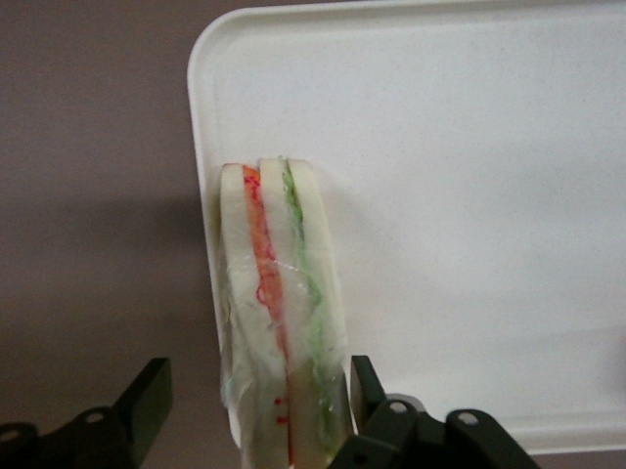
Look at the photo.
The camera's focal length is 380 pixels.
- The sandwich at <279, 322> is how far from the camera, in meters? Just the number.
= 0.152
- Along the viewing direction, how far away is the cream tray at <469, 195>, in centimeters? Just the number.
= 22.0
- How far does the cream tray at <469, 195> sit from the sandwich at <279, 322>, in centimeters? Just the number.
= 13.7
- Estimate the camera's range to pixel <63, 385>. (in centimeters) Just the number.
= 24.3
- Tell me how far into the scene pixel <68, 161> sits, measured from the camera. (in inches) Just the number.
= 8.5
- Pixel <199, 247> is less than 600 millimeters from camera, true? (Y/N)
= Y
